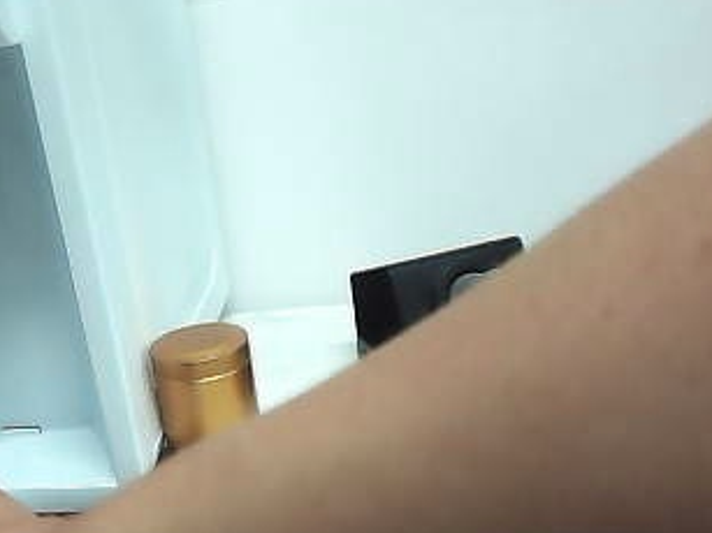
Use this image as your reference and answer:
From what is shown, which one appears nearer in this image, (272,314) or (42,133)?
(42,133)

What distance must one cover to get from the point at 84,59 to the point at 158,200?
115mm

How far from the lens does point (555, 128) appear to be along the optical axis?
0.69 metres

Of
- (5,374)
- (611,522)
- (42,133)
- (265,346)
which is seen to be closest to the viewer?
(611,522)

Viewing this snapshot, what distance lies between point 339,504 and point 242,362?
0.957 feet

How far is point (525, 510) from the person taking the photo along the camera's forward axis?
17.5 cm

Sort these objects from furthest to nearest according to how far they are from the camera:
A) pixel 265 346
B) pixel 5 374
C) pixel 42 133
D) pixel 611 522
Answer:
pixel 265 346 → pixel 5 374 → pixel 42 133 → pixel 611 522

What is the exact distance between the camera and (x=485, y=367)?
7.16 inches

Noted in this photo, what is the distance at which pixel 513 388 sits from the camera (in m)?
0.18

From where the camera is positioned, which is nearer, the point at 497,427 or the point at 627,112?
the point at 497,427

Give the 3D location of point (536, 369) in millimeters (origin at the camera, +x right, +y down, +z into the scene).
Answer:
(29, 17, 176)

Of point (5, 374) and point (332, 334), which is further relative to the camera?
point (332, 334)

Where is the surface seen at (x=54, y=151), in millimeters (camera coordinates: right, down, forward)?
(-117, -45, 404)

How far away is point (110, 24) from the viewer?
0.48 m

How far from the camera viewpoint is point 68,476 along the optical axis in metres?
0.47

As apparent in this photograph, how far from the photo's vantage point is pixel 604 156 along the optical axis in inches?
27.16

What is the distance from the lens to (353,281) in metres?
0.58

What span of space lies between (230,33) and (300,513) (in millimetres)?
522

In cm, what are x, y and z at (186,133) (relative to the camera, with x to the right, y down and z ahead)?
(-10.0, -7.9, 62.4)

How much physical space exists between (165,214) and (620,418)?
16.14 inches

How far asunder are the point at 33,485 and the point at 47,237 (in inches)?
4.51

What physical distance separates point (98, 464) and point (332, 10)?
32.7cm

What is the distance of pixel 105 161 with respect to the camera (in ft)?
1.48
